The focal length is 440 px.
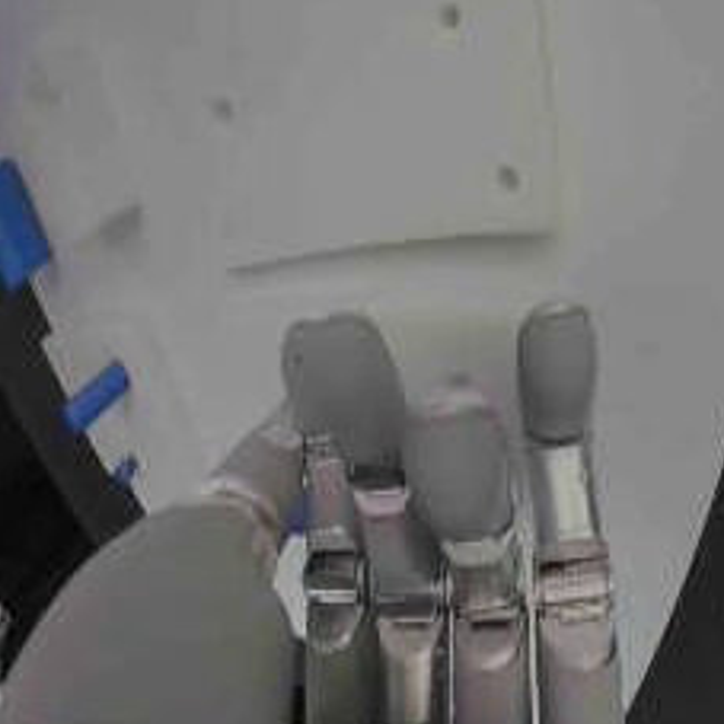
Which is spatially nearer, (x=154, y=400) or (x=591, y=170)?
(x=591, y=170)

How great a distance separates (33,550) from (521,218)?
5.301 ft

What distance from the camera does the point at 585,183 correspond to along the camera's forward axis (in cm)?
9.4

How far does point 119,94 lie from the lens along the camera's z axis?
14.4 cm

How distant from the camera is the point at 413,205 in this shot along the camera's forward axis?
0.110m

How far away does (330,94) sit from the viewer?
4.24 inches

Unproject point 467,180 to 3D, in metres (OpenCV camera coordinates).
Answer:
(0.025, -0.035, 0.101)

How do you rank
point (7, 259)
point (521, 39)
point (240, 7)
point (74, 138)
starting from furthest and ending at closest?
point (7, 259), point (74, 138), point (240, 7), point (521, 39)

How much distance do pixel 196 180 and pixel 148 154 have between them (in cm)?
2.8

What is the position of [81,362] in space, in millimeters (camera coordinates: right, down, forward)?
(-171, -8, 237)

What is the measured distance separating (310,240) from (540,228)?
6.3 centimetres

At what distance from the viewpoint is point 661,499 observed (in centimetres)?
11.3

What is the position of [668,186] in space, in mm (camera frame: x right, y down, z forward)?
(68, -35, 85)

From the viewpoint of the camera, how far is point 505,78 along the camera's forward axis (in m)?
0.088

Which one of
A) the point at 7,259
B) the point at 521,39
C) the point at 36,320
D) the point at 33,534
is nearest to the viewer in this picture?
the point at 521,39

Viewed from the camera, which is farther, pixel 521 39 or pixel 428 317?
pixel 428 317

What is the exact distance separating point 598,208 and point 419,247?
0.155 ft

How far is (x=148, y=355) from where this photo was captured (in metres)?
0.197

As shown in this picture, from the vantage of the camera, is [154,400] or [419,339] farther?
[154,400]

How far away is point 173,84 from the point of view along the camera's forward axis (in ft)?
0.429

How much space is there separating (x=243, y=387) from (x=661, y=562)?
0.553ft

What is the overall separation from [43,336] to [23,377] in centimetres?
13.4

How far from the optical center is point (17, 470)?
43.52 inches
